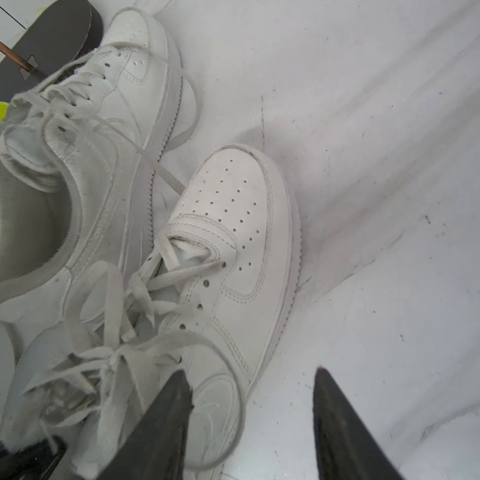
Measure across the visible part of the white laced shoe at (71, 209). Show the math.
Real span ≈ 26.5 cm
Edge pixels: (46, 327), (113, 19)
Apparent span = √((113 - 46)² + (327 - 19)²) = 315 px
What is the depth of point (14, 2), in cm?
40.1
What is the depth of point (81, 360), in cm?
13.8
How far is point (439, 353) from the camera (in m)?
0.18
